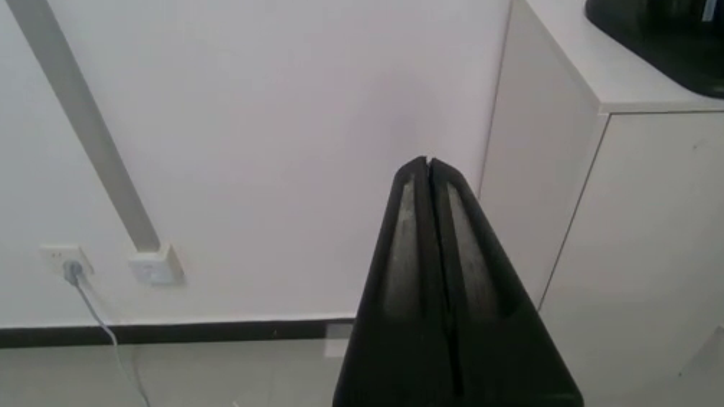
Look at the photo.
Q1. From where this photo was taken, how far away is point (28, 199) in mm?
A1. 826

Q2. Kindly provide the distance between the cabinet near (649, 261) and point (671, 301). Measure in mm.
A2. 110

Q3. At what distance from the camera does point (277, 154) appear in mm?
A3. 780

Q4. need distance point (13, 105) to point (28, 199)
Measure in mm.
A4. 190

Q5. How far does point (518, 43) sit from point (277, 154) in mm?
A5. 412

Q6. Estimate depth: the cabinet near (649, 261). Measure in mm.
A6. 524

